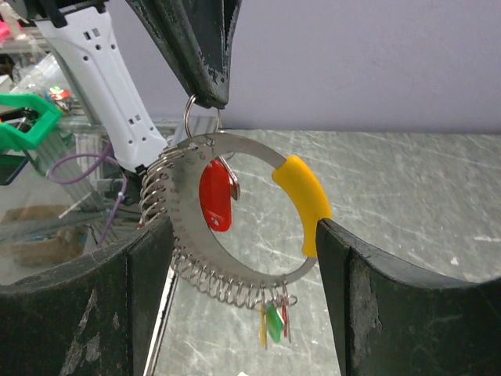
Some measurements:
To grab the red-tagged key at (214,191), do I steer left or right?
left
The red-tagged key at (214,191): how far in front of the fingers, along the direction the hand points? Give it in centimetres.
1.4
